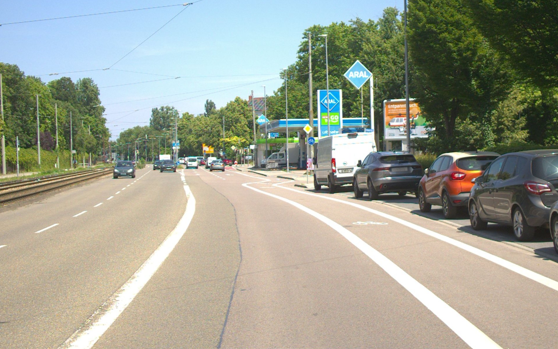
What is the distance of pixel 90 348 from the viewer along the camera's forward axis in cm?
788

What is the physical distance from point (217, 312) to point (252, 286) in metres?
2.01

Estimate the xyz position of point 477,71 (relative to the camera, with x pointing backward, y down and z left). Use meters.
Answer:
(-37.56, -3.83, -7.46)

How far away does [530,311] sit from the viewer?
1027cm

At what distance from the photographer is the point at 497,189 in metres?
19.5

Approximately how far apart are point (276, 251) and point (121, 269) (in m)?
3.34

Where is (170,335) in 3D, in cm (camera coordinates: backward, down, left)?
(-846, 135, 92)

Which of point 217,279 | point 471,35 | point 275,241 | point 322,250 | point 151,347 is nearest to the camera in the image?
point 151,347

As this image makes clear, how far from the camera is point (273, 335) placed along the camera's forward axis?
8546mm

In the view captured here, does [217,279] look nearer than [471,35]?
Yes

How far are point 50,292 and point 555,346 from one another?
221 inches

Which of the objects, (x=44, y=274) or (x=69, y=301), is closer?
(x=69, y=301)

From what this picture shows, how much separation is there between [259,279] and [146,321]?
3.33m

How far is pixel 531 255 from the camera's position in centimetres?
1639

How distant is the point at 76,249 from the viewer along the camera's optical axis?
16.6m

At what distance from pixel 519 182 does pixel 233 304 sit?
9.54m

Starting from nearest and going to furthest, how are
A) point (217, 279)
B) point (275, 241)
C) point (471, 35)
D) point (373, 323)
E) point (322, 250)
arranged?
1. point (373, 323)
2. point (217, 279)
3. point (322, 250)
4. point (275, 241)
5. point (471, 35)

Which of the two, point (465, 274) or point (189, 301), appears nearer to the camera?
point (189, 301)

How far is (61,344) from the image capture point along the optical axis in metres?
8.07

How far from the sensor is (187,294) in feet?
36.2

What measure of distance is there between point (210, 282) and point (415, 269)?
336 cm

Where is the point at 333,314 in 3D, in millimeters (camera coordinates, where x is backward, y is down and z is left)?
(-9806, 1364, -536)

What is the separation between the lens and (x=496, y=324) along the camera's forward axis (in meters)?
9.44
